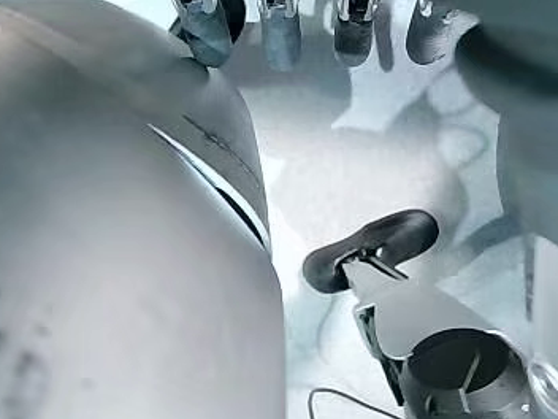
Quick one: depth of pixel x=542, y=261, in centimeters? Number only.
7.9
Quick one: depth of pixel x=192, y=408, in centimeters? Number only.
7.9
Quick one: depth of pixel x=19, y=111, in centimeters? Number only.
8.7
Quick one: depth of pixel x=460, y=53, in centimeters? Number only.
7.0
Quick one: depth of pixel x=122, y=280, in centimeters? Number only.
7.8
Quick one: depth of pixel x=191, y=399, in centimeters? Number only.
8.0
